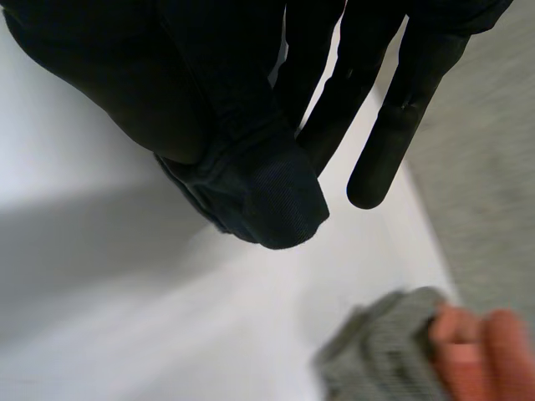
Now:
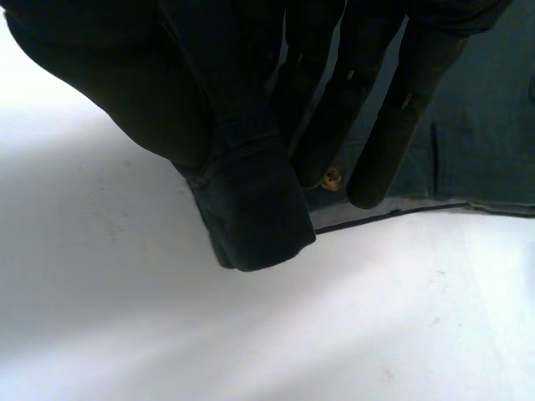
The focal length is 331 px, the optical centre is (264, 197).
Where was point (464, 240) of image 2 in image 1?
[239, 305]
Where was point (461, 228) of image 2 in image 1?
[236, 296]
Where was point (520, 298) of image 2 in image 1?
[290, 341]
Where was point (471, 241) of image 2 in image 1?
[246, 304]
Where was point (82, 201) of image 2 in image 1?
out of view
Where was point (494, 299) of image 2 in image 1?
[267, 348]
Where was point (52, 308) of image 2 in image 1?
out of view
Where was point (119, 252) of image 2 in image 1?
out of view
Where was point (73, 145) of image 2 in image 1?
out of view
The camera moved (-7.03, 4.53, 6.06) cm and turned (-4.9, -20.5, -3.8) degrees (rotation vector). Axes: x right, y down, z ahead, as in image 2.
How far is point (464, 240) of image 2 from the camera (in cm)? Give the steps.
Same point in image 1: (239, 305)
Lens distortion: small
With the camera's turn undone = (239, 305) rotated by (4.9, 20.5, 3.8) degrees = (353, 279)
Parallax in x = 353 − 464 = -111 px
Pixels from centre = 353 − 264 = 89 px
Depth = (focal length × move right − pixels from centre × move ahead) / parallax = (331 × (-7.03) − 89 × 6.06) / (-111) = (-2326.93 − 539.34) / (-111) = -2866.27 / (-111) = 25.8 cm
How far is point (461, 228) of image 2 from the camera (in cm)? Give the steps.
Same point in image 1: (236, 296)
Lens distortion: small
With the camera's turn undone = (236, 296) rotated by (4.9, 20.5, 3.8) degrees = (350, 270)
Parallax in x = 350 − 461 = -111 px
Pixels from centre = 350 − 264 = 86 px
Depth = (focal length × move right − pixels from centre × move ahead) / parallax = (331 × (-7.03) − 86 × 6.06) / (-111) = (-2326.93 − 521.16) / (-111) = -2848.09 / (-111) = 25.7 cm
